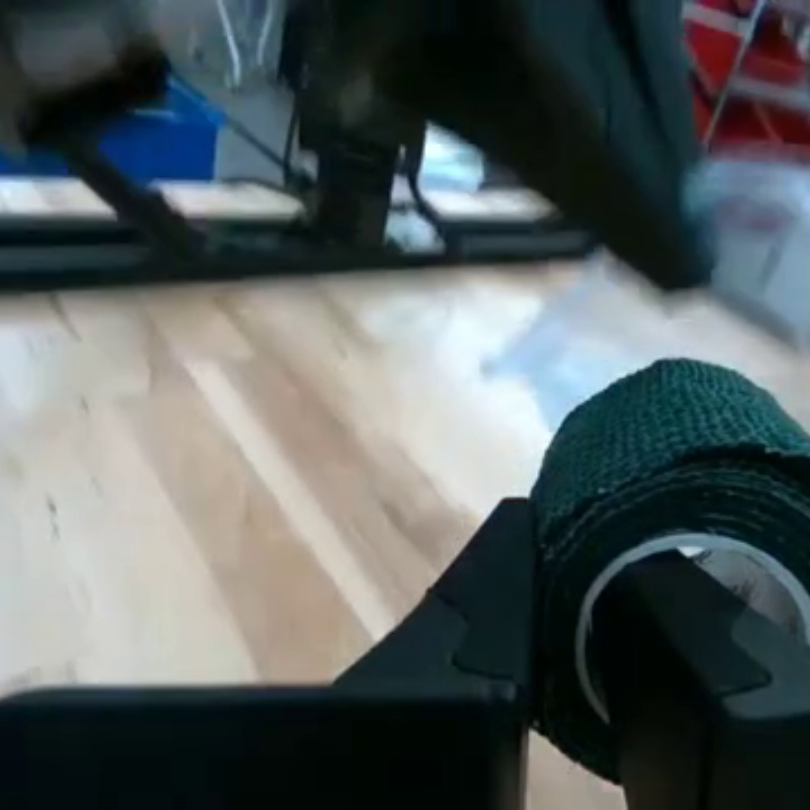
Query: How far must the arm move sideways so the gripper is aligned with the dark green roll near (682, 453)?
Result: Right by 0.5 in.
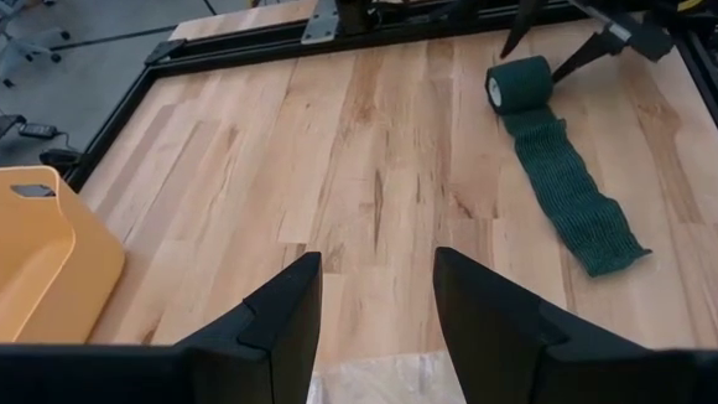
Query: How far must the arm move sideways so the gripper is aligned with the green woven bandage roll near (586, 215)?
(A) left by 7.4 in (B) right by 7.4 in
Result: (B)
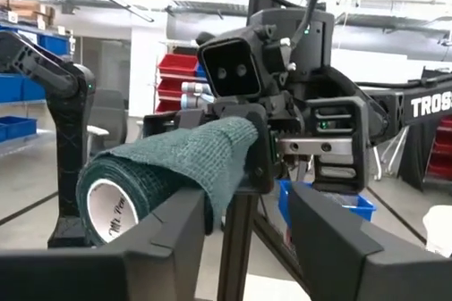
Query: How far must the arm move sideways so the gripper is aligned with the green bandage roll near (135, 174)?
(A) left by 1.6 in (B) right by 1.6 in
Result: (A)
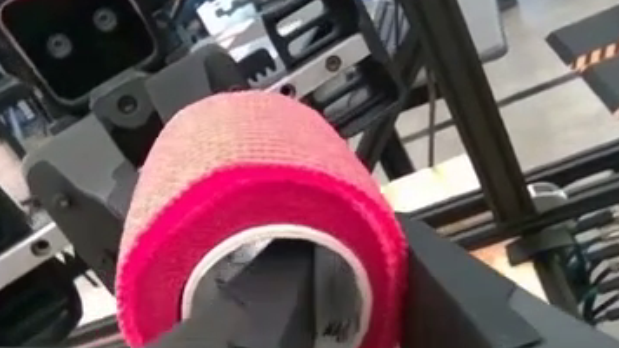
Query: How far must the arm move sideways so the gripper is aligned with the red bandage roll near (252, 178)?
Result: Left by 0.7 in.
